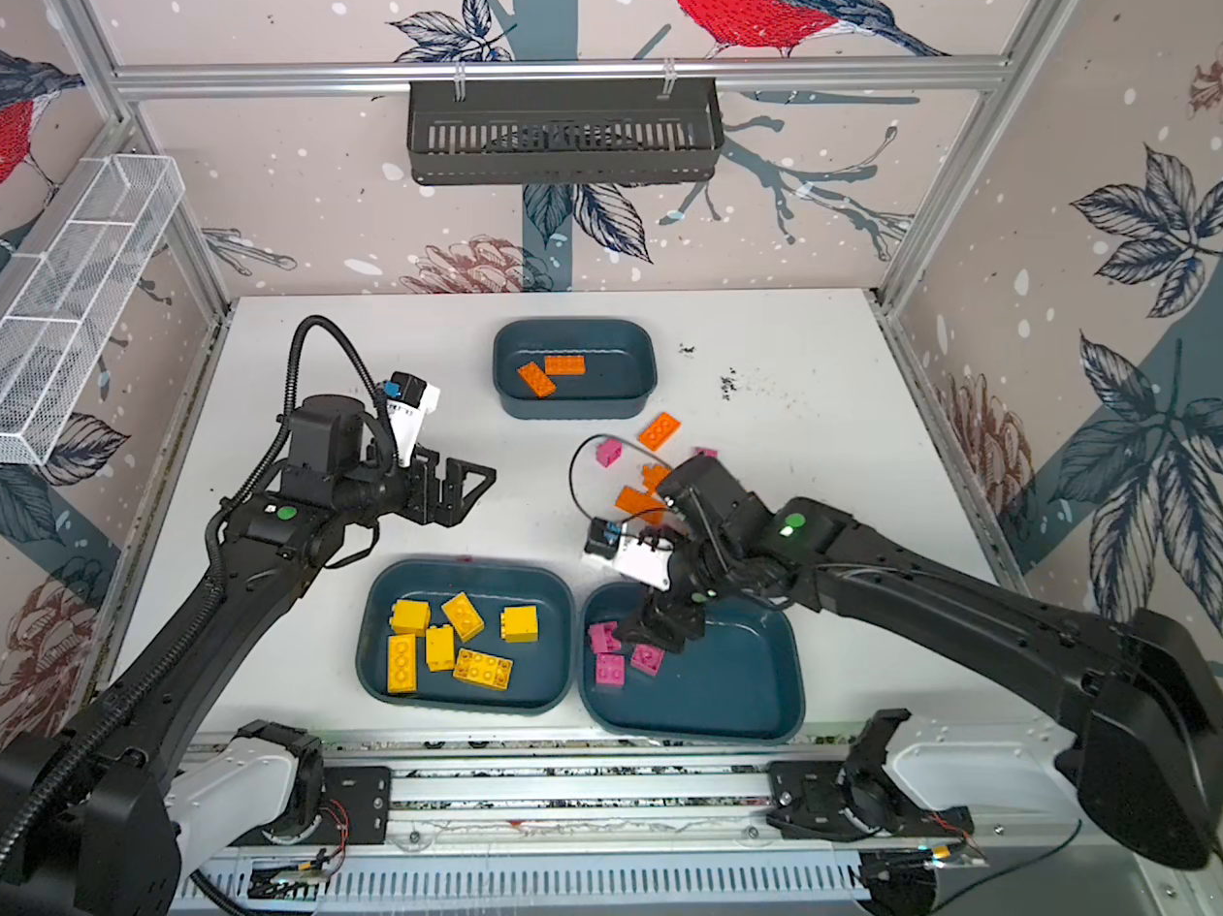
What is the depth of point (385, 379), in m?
0.721
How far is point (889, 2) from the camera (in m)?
0.919
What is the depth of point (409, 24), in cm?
95.0
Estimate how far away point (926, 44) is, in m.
0.961
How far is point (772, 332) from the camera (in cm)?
122.5
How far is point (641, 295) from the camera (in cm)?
127.7
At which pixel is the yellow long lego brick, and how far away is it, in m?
(402, 649), 0.851 m
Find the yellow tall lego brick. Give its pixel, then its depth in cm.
(440, 640), 84.2 cm
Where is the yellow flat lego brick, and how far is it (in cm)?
(459, 611), 87.6 cm
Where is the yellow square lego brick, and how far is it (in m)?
(519, 623), 0.850 m
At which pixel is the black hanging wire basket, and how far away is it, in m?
(497, 132), 1.103 m
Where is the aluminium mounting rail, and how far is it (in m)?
(542, 806), 0.754 m
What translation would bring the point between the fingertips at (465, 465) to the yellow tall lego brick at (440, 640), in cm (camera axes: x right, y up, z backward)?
-3.2, -21.4, -3.7
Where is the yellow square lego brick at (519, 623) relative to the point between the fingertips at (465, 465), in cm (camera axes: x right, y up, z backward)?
6.2, -19.8, -4.5
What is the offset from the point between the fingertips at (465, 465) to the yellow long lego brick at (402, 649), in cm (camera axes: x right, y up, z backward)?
-8.0, -22.9, -4.6
